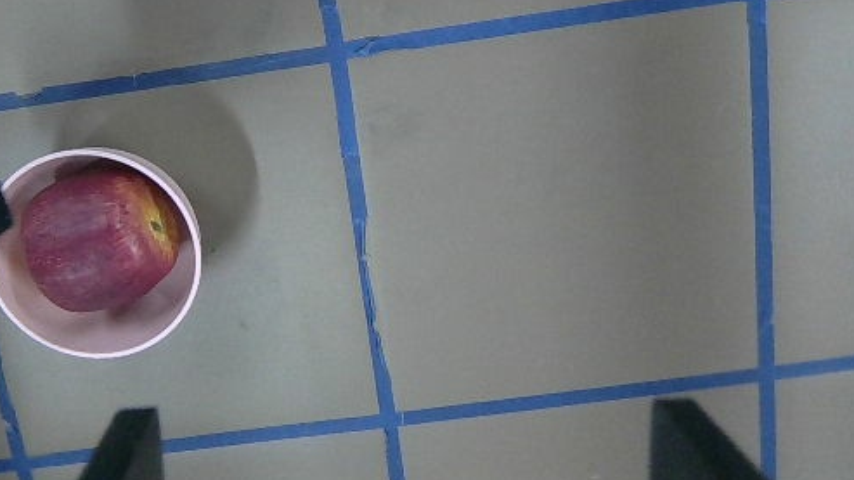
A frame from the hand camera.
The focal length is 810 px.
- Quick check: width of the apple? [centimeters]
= 8.2
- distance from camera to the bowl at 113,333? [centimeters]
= 46.4
